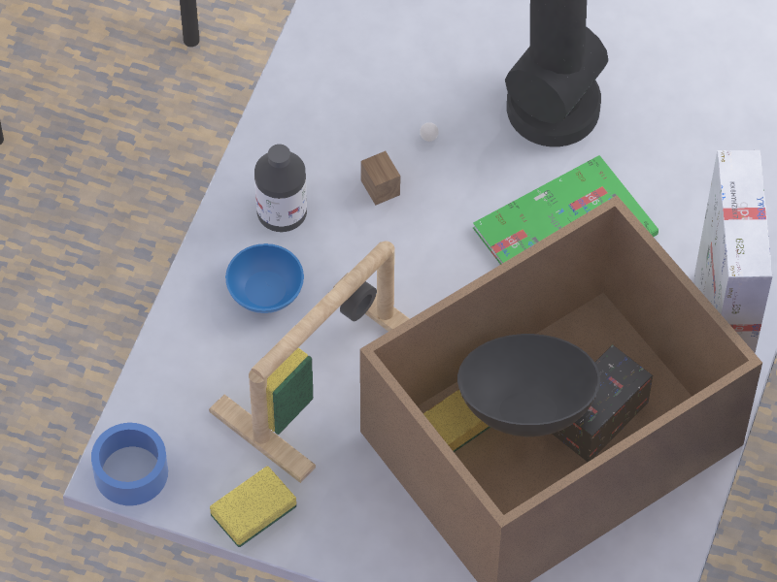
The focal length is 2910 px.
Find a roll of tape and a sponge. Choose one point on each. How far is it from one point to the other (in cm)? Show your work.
Roll of tape: pixel (358, 302), depth ≈ 372.8 cm
Sponge: pixel (253, 506), depth ≈ 372.5 cm
Difference across the image ≈ 29.5 cm
Depth difference = 372.8 − 372.5 = 0.3 cm
Distance = √(difference across the image² + depth difference²) = √(29.5² + 0.3²) = 29.5 cm
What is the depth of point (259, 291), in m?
3.913
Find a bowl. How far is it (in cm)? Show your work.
Position in the image: (264, 277)
Opposite edges: (225, 278), (303, 278)
Span in the image = 303 − 225 = 78 px
Actual span ≈ 10.4 cm
Distance = focal length × actual span ÷ span in the image = 2910 × 10.4 ÷ 78 = 388.0 cm
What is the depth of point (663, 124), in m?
4.060
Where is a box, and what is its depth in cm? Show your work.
Position in the image: (736, 243)
Opposite edges: (725, 318), (756, 150)
Span in the image = √((756 − 725)² + (318 − 150)²) = 171 px
Actual span ≈ 21.6 cm
Distance = focal length × actual span ÷ span in the image = 2910 × 21.6 ÷ 171 = 367.6 cm
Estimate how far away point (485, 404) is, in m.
3.730
